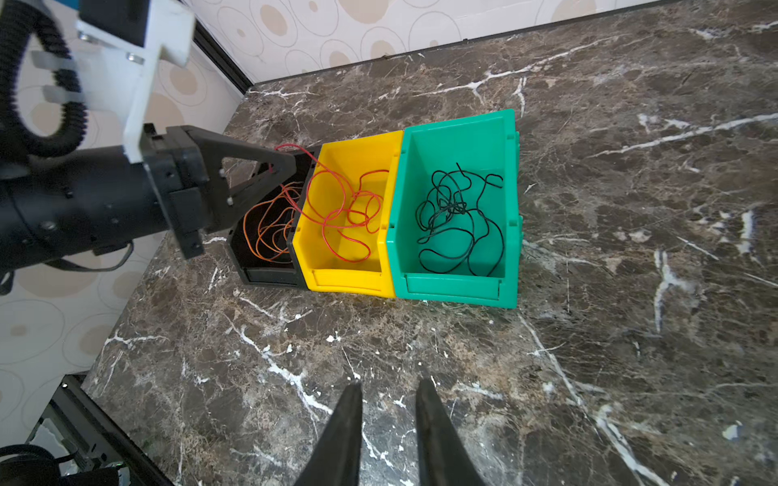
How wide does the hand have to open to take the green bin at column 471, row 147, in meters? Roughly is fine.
About 0.12 m, judging by the image.
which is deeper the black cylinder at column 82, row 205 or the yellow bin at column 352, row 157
That's the yellow bin.
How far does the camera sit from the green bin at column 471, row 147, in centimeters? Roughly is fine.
Around 31 cm.
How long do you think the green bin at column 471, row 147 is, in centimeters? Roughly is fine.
It's about 18 cm long.
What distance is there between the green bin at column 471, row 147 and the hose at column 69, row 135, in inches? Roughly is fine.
About 13 in apart.
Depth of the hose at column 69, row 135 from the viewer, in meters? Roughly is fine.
The hose at column 69, row 135 sits about 0.15 m away.
